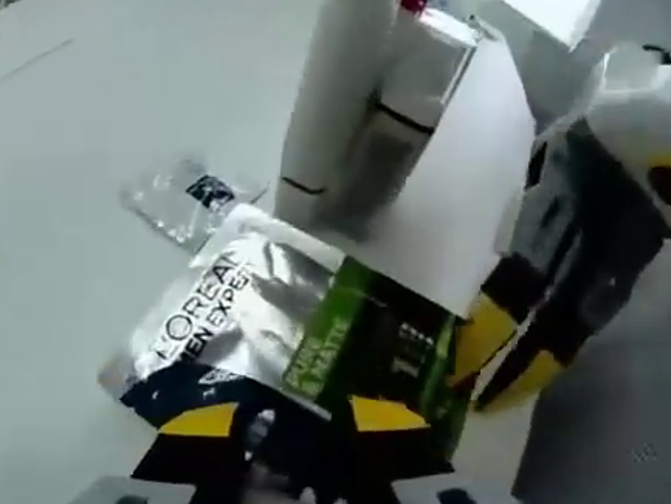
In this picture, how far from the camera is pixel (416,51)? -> 10.3 centimeters.
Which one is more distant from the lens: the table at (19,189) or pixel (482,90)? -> Pixel (482,90).
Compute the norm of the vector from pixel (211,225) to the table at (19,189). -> 13.9 centimeters.
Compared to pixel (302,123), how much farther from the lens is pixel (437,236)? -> 8.6 centimeters.
